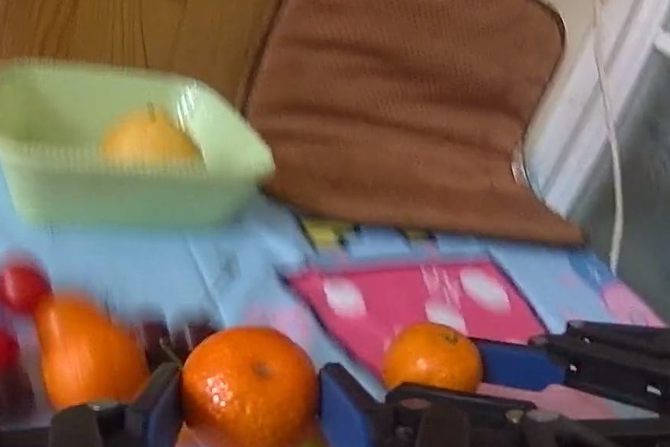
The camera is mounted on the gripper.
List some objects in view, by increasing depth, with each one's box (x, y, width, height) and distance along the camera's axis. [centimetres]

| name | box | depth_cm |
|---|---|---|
| dark red grape | [131, 319, 38, 52] | 24.3 |
| dark red grape | [170, 320, 48, 40] | 24.7 |
| yellow fruit | [101, 105, 101, 59] | 32.4 |

